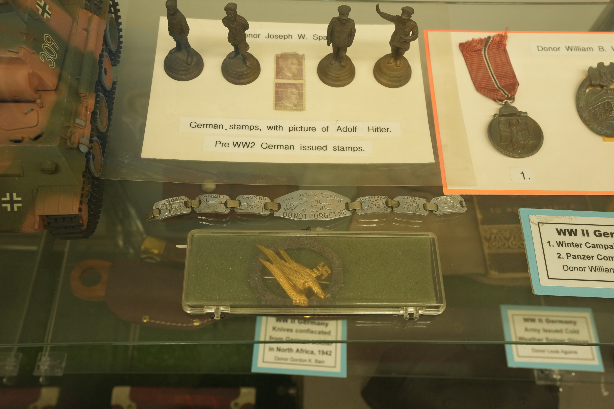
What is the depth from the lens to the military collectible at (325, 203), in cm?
36.2
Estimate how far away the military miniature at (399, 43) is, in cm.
38.7
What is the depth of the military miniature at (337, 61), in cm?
38.5
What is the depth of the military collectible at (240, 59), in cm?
38.2
